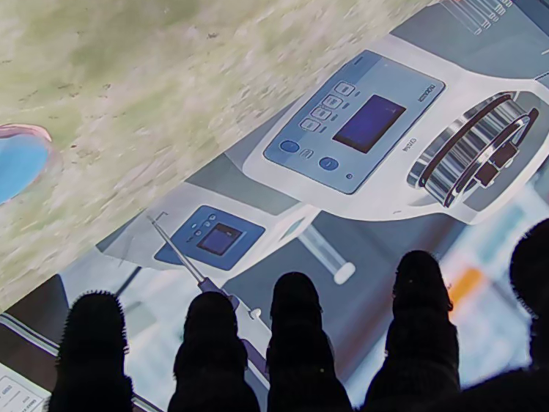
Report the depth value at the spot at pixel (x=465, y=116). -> ~73 centimetres
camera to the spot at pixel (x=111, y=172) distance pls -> ~37 centimetres
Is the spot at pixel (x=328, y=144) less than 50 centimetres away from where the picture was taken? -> no
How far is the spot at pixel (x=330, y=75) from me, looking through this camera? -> ~66 centimetres
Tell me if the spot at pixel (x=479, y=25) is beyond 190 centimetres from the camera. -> no
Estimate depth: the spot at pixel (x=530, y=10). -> ~88 centimetres
